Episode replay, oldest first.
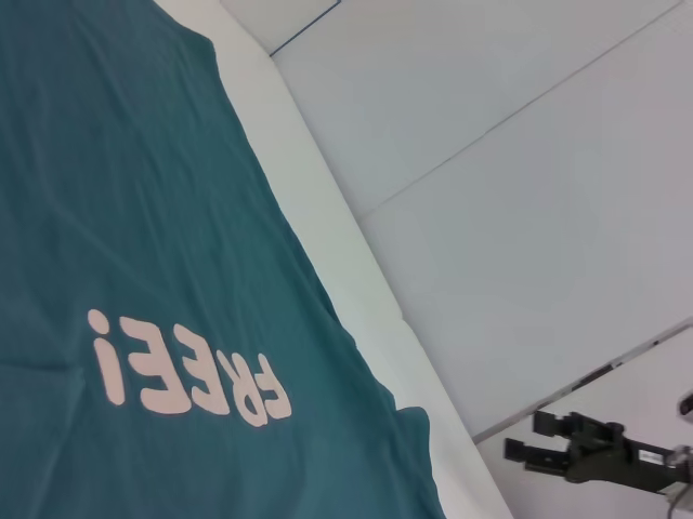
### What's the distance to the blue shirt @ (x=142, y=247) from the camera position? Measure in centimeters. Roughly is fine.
39 cm

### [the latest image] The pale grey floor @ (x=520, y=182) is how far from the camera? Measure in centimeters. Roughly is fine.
98 cm

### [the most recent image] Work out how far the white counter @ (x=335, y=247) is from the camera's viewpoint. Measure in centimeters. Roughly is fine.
83 cm

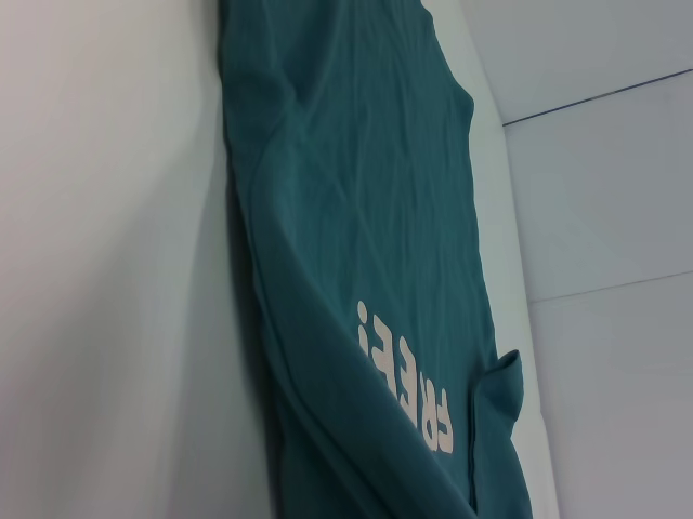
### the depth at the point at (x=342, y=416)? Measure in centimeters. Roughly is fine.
25 cm

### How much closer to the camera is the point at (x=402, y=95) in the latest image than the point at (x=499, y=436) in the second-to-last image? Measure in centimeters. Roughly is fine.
31 cm

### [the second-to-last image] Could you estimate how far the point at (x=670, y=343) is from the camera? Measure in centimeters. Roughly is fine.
83 cm

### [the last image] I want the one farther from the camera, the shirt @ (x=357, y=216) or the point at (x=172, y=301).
the shirt @ (x=357, y=216)

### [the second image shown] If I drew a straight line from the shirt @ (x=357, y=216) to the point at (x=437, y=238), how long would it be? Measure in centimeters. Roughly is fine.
20 cm

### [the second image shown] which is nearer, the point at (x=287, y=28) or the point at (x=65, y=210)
the point at (x=65, y=210)

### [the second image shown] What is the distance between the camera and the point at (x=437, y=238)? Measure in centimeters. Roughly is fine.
59 cm

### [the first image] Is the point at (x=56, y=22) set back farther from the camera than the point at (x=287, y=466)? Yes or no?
yes

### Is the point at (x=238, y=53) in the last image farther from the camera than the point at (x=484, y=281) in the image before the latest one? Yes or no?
no

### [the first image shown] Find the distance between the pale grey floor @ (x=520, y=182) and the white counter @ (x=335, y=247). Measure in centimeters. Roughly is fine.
33 cm

